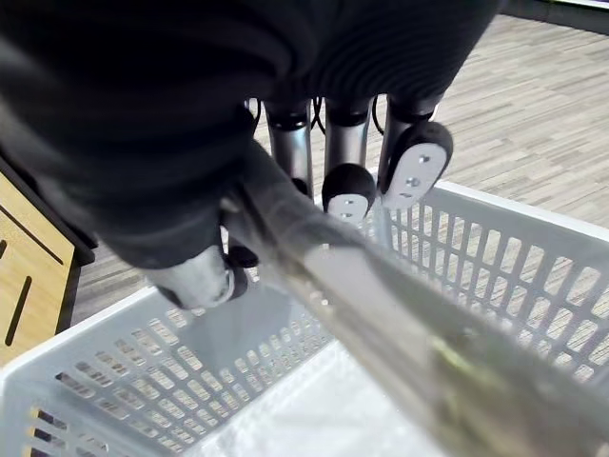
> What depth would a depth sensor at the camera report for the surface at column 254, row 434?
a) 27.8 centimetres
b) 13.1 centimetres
a
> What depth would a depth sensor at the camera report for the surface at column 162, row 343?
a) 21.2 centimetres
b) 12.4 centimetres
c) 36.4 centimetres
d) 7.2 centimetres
a
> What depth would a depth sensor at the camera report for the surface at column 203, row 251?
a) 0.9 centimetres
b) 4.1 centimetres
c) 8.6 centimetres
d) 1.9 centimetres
c
